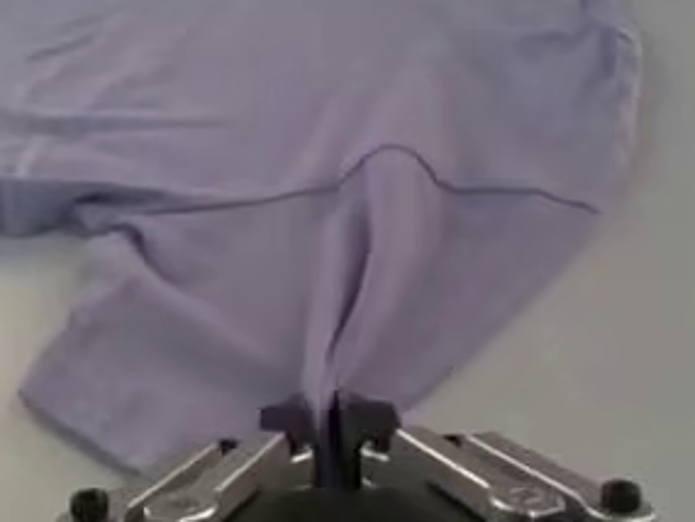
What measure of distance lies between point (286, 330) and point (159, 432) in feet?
0.180

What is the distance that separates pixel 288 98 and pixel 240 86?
0.036 meters

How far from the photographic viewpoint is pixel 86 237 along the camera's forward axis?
341 millimetres

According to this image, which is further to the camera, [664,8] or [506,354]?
[664,8]

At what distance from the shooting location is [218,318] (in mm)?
283

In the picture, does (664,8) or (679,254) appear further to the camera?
(664,8)

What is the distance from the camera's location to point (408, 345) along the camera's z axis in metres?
0.267

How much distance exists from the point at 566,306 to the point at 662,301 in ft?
0.098

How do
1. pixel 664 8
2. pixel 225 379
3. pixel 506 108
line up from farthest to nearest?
pixel 664 8, pixel 506 108, pixel 225 379

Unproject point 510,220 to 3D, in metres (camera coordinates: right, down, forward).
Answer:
(0.061, -0.015, 0.309)

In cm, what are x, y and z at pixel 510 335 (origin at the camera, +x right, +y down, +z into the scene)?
(5.3, 2.4, 26.6)

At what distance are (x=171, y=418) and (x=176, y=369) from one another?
19 mm

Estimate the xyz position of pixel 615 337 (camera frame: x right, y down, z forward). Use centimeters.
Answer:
(8.4, 2.4, 25.9)

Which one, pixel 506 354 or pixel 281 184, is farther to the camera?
pixel 281 184

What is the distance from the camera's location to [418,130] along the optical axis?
1.171 ft

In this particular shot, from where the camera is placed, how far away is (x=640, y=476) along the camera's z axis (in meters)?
0.220

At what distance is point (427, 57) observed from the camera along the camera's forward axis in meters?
0.416

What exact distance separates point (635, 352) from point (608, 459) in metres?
0.042

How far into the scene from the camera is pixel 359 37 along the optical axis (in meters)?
0.457

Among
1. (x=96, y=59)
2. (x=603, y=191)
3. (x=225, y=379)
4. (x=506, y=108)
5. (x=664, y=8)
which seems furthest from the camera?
(x=96, y=59)

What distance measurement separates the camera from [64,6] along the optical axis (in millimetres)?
593

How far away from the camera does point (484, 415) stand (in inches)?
9.56

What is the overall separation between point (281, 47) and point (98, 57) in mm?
122
